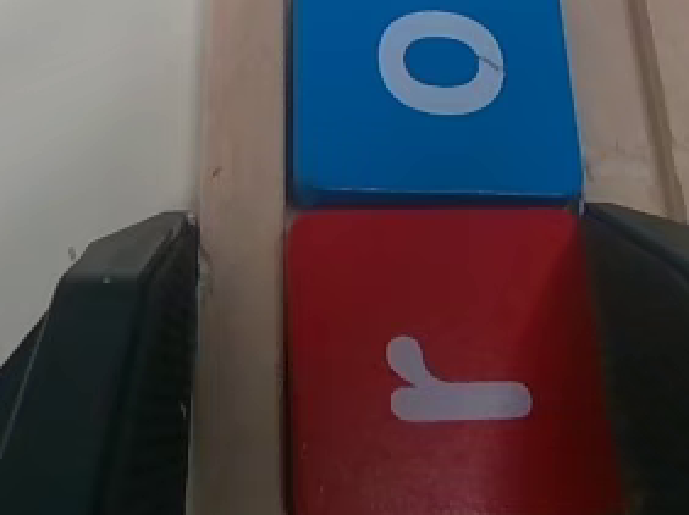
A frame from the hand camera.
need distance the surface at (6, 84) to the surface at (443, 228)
Roughly 5.5 cm
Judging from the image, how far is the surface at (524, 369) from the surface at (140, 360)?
Roughly 3.9 cm
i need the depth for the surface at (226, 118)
Roughly 10.7 cm
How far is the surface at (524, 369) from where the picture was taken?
Roughly 9.5 cm
